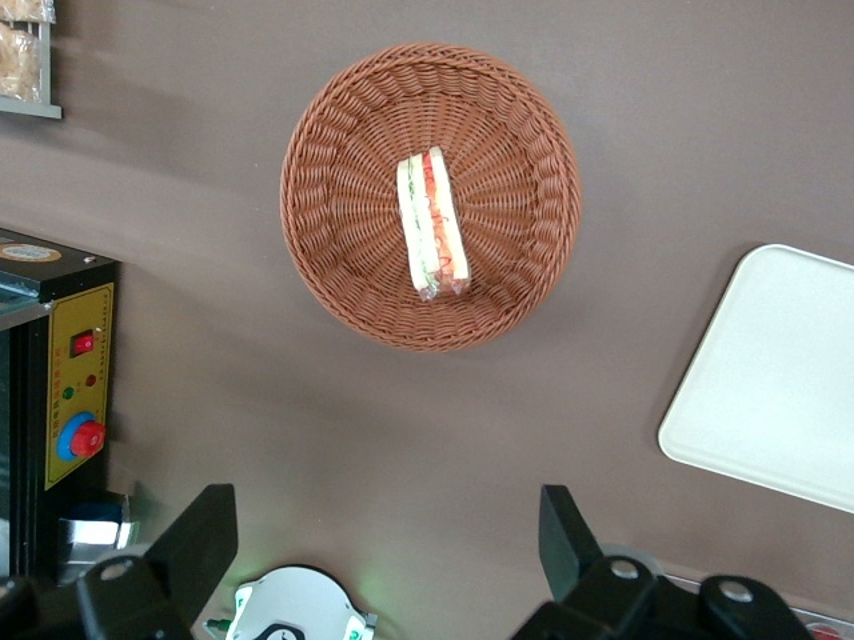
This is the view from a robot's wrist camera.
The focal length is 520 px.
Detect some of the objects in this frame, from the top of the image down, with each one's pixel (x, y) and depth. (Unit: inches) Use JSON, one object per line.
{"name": "gray metal rack", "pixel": [44, 108], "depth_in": 21.4}
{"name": "brown wicker basket", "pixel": [510, 158], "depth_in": 20.6}
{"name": "plastic-wrapped bread", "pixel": [438, 263], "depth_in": 17.7}
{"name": "black and yellow machine", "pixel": [58, 302], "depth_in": 20.6}
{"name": "white tray", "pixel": [766, 396], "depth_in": 22.9}

